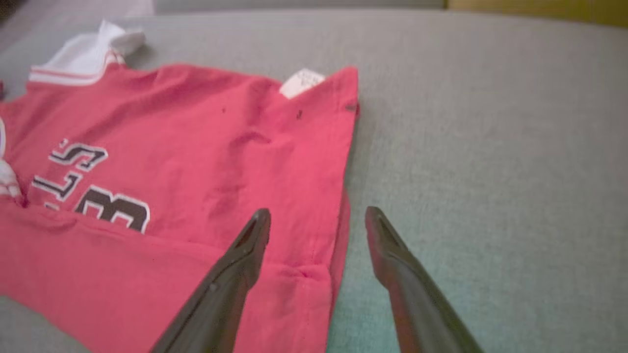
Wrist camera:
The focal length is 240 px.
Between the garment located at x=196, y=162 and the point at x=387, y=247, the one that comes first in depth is the point at x=387, y=247.
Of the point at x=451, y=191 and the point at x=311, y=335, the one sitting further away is the point at x=451, y=191.
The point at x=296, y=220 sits 15.2 centimeters from the camera.
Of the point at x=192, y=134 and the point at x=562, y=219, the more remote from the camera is the point at x=192, y=134.
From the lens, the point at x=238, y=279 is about 7.6 centimeters away.
